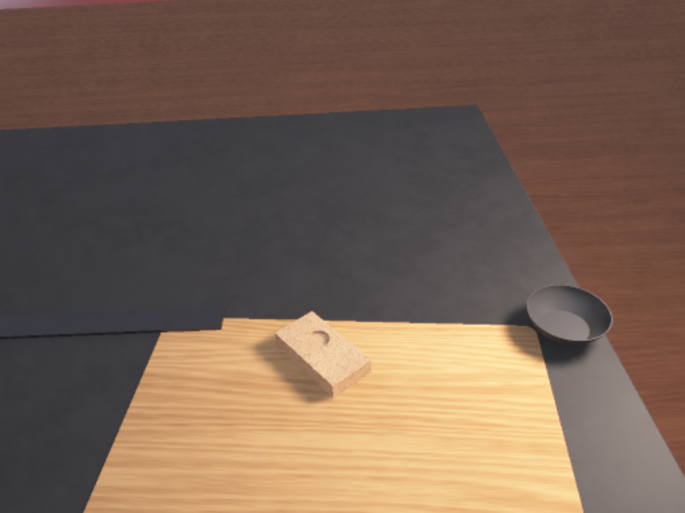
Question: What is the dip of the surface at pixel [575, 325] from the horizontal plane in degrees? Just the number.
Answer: 0

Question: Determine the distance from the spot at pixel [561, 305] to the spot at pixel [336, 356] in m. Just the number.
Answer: 0.267

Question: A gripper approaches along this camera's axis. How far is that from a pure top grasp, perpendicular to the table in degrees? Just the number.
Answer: 52

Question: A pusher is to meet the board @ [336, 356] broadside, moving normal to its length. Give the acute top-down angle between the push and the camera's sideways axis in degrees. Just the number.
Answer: 39

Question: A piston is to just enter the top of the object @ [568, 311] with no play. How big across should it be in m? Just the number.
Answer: 0.086

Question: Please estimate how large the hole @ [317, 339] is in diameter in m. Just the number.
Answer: 0.026

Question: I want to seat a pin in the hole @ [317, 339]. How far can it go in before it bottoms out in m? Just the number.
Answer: 0.004

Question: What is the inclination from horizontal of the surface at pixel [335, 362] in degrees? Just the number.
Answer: 0

